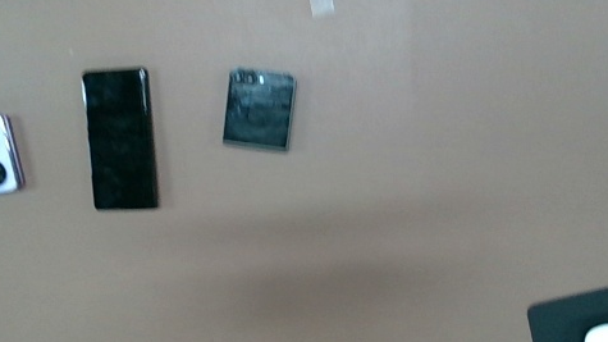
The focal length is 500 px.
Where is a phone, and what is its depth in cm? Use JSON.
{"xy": [118, 92], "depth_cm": 54.1}
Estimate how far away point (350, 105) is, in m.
0.537
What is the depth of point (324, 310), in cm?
57.2
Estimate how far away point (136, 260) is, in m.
0.575
